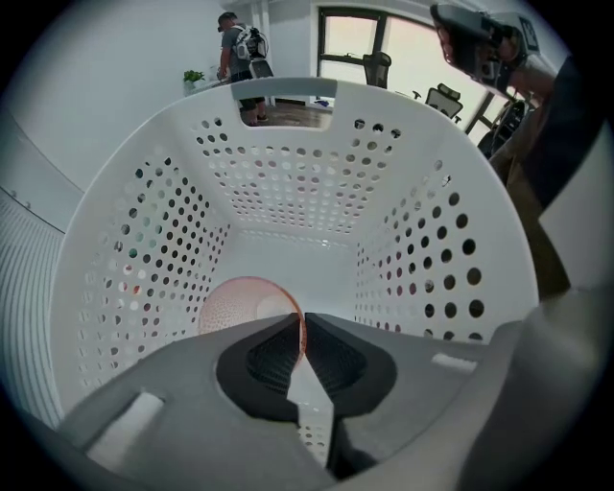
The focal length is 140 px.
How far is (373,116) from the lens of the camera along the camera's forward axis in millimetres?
86

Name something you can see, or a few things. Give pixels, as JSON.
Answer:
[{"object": "pink cup", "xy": [240, 308]}, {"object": "white basket", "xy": [287, 182]}]

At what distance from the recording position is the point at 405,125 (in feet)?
0.274

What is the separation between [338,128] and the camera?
0.336 ft
